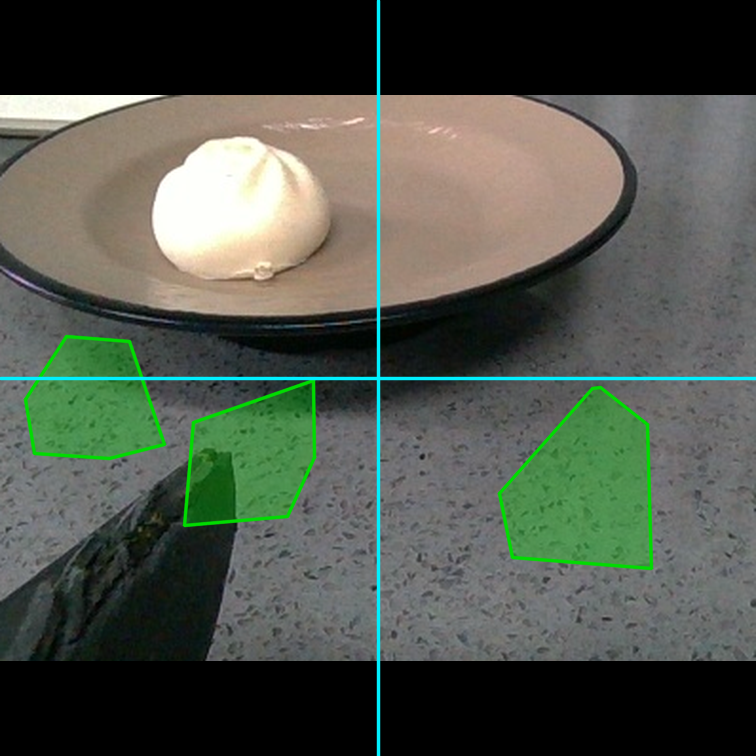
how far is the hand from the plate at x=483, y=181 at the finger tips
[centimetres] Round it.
Roughly 22 cm
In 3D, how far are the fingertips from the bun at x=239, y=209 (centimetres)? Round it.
Roughly 16 cm
